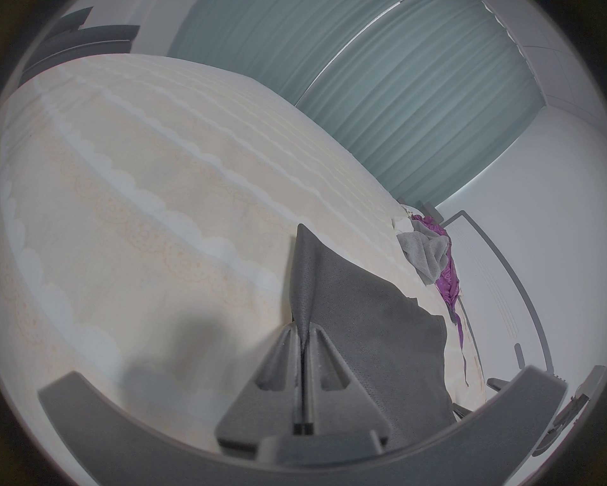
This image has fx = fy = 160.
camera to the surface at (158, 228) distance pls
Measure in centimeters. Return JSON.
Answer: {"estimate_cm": 7.4}
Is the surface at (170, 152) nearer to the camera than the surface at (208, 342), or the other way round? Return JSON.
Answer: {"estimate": "surface at (208, 342)"}
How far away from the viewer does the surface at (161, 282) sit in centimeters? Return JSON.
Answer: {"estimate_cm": 6.3}
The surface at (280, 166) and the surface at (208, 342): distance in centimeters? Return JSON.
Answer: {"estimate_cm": 20.8}
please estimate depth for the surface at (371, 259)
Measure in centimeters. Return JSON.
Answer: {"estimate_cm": 22.6}
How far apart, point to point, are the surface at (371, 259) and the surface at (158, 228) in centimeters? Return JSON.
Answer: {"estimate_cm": 23.6}
